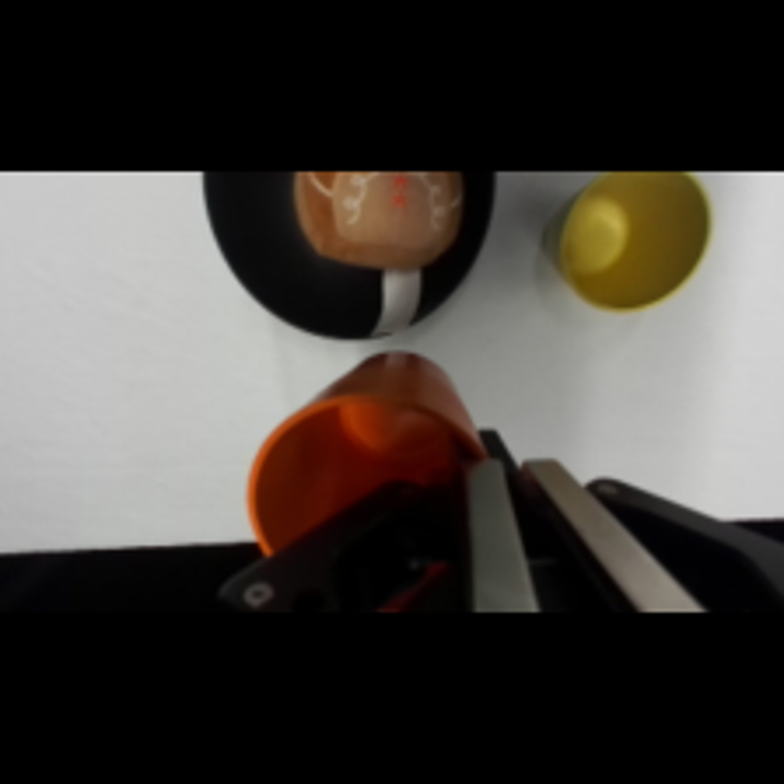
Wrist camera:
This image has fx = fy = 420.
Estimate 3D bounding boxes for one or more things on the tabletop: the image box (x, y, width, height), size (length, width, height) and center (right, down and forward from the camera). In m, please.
- yellow cup: [546, 172, 164, 140], [0.079, 0.074, 0.075], [0.141, -0.095, 0.272] m

